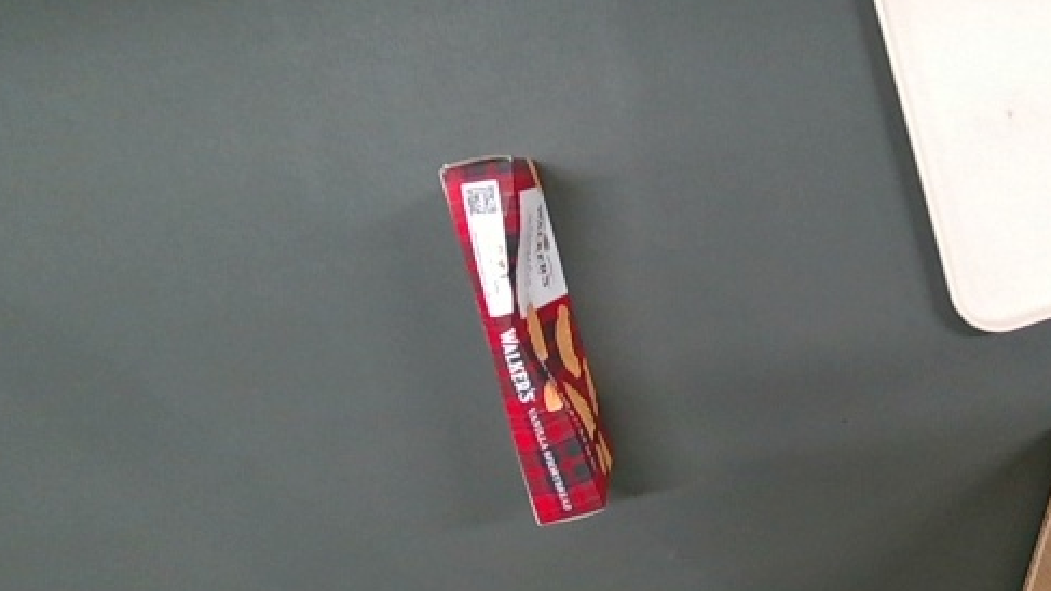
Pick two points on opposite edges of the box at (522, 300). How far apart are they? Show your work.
Physical size: about 21.2 cm
Endpoints: (484, 159), (582, 517)
Size in pixels = sqrt((582 - 484)^2 + (517 - 159)^2) = 371 px
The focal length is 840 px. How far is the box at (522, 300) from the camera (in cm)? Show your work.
Depth = focal length * physical size / size in pixels = 840 * 21.2 / 371 = 48.0 cm
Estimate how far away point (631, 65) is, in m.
0.534
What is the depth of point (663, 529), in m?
0.601
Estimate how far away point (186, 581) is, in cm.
61.1
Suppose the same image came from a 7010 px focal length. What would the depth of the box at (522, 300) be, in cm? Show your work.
Depth = focal length * physical size / size in pixels = 7010 * 21.2 / 371 = 400.6 cm
